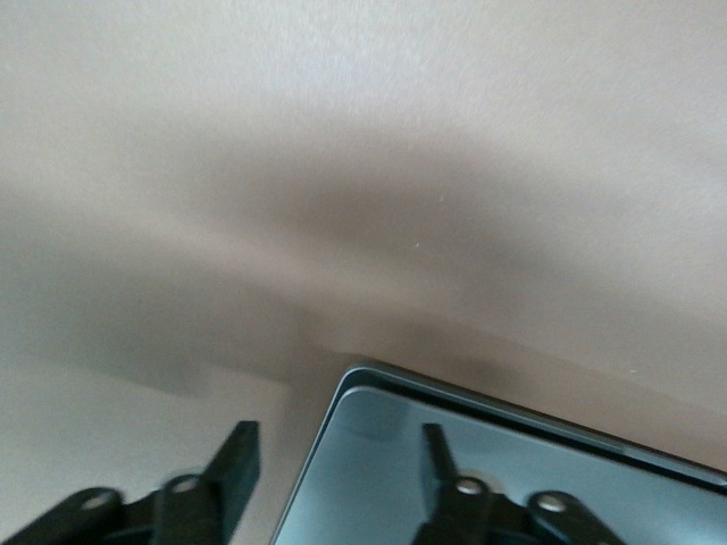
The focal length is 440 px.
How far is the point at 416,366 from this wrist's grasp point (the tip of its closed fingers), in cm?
4.4

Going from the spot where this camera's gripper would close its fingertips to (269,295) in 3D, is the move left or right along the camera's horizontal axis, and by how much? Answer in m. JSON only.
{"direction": "left", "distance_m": 0.027}

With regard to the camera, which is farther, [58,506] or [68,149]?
[68,149]

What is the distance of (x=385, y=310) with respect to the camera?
17.2cm

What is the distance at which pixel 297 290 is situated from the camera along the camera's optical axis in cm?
16.8

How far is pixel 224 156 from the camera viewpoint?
149 millimetres

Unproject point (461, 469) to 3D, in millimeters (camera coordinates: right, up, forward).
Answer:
(42, -86, 196)

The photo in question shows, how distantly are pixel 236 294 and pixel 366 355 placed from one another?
57mm

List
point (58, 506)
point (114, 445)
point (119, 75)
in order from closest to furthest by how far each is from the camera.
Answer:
point (58, 506) → point (119, 75) → point (114, 445)

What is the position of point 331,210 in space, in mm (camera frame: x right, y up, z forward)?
(-13, 24, 157)

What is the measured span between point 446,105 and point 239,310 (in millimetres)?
107

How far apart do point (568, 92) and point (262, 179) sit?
4.16 inches

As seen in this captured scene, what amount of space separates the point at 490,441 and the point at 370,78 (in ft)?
0.502

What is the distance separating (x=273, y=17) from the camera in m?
0.134

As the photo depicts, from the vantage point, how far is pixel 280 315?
172mm

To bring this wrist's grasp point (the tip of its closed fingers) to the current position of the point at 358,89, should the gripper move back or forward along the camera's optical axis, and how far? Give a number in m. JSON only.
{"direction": "back", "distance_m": 0.022}

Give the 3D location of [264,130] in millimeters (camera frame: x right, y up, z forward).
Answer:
(-34, 49, 146)

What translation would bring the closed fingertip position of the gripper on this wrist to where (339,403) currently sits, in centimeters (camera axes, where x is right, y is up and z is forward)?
(-0.1, 1.0, 1.8)

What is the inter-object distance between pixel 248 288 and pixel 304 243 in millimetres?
29

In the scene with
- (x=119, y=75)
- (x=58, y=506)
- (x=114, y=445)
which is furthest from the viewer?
(x=114, y=445)

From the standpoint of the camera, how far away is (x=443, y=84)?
0.141 m

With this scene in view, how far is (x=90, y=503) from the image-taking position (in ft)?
0.336

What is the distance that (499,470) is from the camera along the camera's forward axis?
0.197 m

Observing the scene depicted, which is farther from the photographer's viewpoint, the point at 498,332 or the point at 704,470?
the point at 704,470

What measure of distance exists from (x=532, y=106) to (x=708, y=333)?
4.73 inches

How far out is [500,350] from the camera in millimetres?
179

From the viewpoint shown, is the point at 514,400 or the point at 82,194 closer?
the point at 82,194
